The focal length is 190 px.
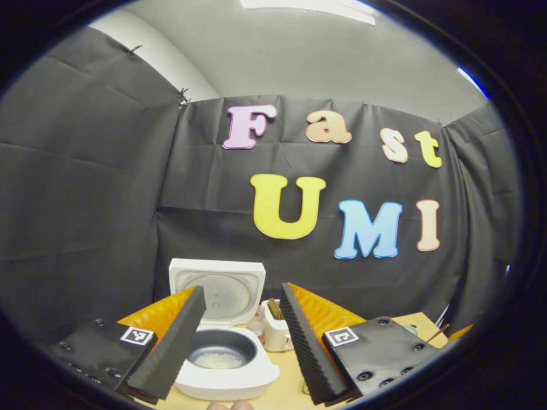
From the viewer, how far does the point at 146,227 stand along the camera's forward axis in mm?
815

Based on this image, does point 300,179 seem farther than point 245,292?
Yes

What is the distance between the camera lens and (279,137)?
95.3cm

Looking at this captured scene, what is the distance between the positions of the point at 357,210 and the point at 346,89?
2.174 meters

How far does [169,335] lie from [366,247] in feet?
3.064

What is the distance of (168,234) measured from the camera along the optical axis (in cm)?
88.1

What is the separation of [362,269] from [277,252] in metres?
0.452

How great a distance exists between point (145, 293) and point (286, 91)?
9.734ft

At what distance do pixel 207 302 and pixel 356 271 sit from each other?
71.8 cm

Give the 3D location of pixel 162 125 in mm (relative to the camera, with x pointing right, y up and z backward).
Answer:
(-653, 566, -890)

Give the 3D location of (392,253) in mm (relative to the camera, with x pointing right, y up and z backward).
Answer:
(637, -282, -807)

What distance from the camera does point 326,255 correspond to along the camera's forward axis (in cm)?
83.8

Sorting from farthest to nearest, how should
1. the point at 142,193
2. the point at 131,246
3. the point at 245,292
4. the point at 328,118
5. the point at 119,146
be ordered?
1. the point at 328,118
2. the point at 142,193
3. the point at 131,246
4. the point at 119,146
5. the point at 245,292

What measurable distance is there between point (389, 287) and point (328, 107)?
4.001 ft

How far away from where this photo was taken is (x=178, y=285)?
1.300ft

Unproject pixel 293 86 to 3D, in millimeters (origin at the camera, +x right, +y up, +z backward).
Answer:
(352, 1847, -2070)

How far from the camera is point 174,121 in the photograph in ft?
3.285

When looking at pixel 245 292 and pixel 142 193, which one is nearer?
pixel 245 292

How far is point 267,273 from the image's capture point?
0.844 meters

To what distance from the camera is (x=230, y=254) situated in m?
0.859

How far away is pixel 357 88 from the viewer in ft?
5.998

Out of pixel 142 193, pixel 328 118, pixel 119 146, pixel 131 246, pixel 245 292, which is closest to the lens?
pixel 245 292

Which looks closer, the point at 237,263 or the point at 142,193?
the point at 237,263
